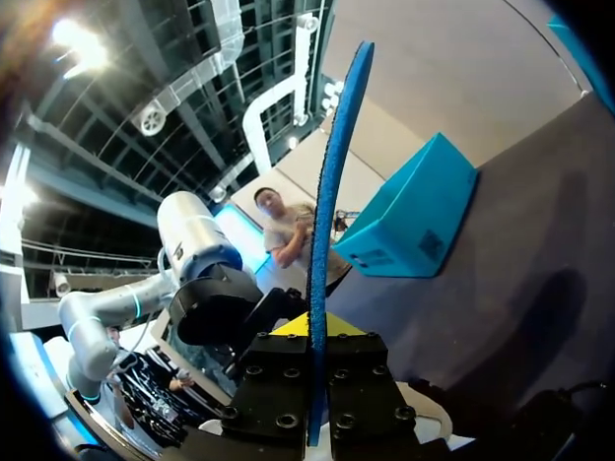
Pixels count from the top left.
The range from the camera to pixel column 377, row 81 is 119 cm.
Of pixel column 387, row 123 and pixel column 371, row 90, the one sitting further away is pixel column 387, row 123.
Relative to the camera, pixel column 192, row 364 is deeper than pixel column 380, row 64 by 84 cm.
The distance of pixel column 192, row 364 from pixel column 465, row 246 is about 283 cm.
Of pixel column 454, row 125 and pixel column 465, row 246, the camera is farther from pixel column 454, row 125.
